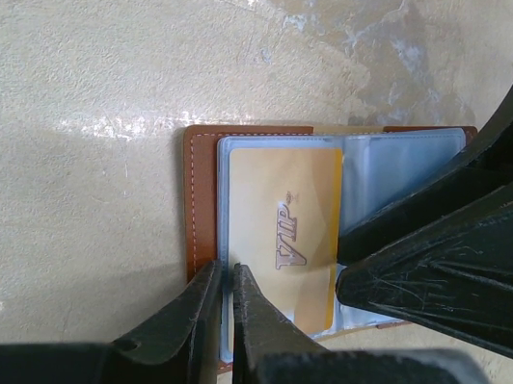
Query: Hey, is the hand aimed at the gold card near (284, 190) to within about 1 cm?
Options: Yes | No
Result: No
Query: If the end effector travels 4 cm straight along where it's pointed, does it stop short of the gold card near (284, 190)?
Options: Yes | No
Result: No
